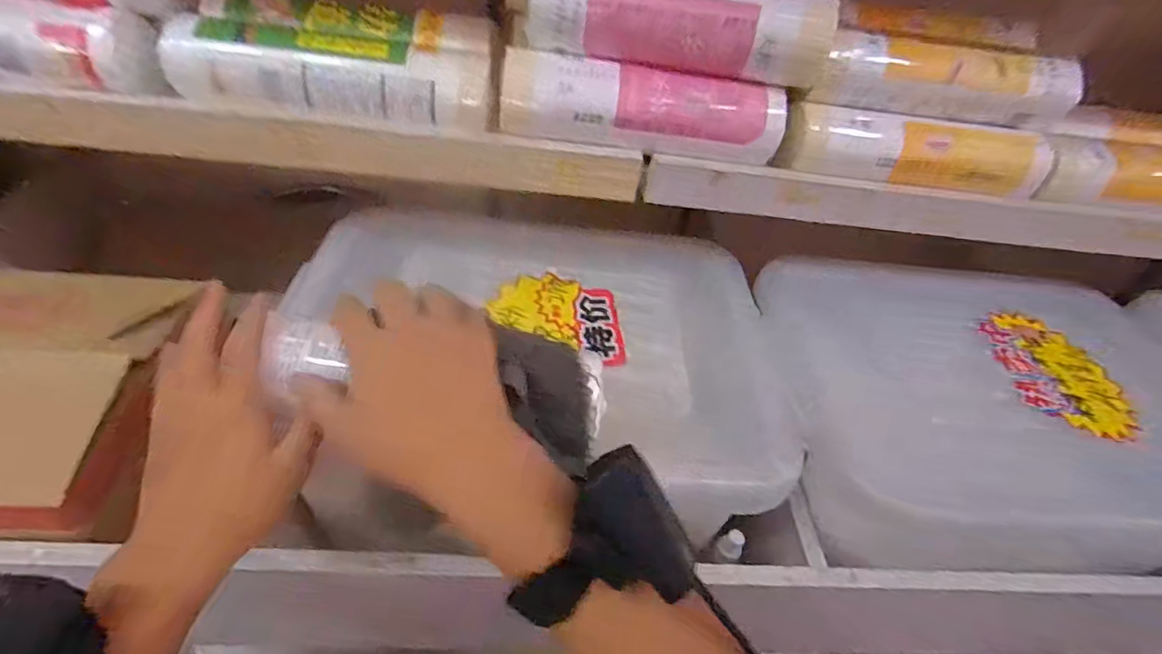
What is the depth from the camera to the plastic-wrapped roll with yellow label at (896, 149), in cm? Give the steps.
Edges: (785, 135), (1052, 169)
Actual size across the line of sight ~ 23.6 cm
Size in pixels = sqrt((1052 - 785)**2 + (169 - 135)**2) = 269 px
Focal length ~ 530 px
Distance = focal length * actual size / size in pixels = 530 * 23.6 / 269 = 46.5 cm
